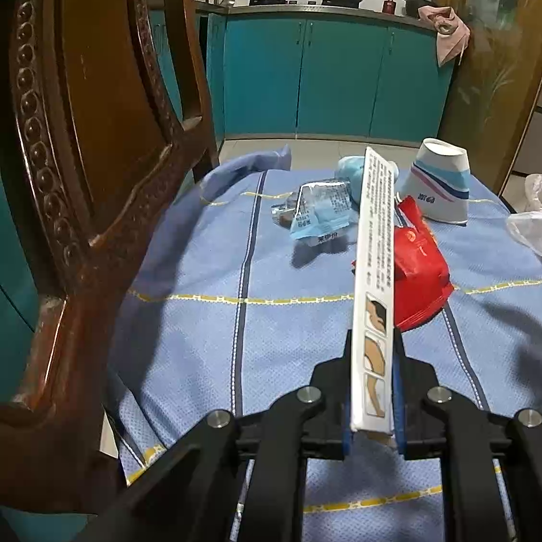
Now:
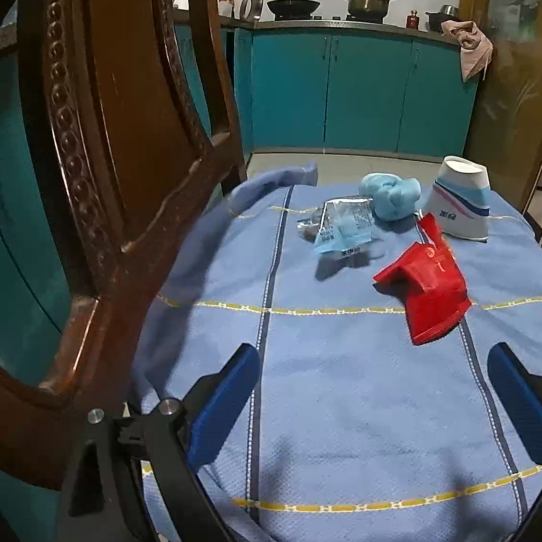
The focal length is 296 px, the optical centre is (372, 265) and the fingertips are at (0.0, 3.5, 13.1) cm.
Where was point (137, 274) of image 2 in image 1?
[107, 270]
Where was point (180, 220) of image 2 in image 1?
[150, 210]
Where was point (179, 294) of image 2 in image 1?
[151, 288]
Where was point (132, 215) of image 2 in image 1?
[100, 205]
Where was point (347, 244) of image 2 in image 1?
[324, 229]
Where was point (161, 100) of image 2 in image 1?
[131, 81]
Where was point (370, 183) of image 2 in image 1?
[347, 165]
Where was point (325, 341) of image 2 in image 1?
[305, 331]
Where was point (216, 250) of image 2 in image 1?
[188, 240]
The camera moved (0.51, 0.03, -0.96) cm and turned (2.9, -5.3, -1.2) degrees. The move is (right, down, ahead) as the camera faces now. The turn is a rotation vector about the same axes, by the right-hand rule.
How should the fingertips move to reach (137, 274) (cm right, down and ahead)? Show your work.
Match in image 1: (107, 270)
Lens distortion: too large to triangulate
Depth ≈ 13.9 cm
Right of the camera ≈ -14.4 cm
Down from the camera ≈ 0.6 cm
From the fingertips = (right, down, depth) − fingertips = (-14.4, 0.6, 13.9) − (0.0, 3.5, 13.1) = (-14.4, -2.9, 0.8) cm
Would closing now pinch that exact spot? no
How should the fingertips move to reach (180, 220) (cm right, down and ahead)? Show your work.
Match in image 1: (150, 210)
Lens distortion: too large to triangulate
Depth ≈ 19.8 cm
Right of the camera ≈ -15.3 cm
Down from the camera ≈ -3.6 cm
From the fingertips = (right, down, depth) − fingertips = (-15.3, -3.6, 19.8) − (0.0, 3.5, 13.1) = (-15.3, -7.1, 6.7) cm
Would closing now pinch that exact spot? no
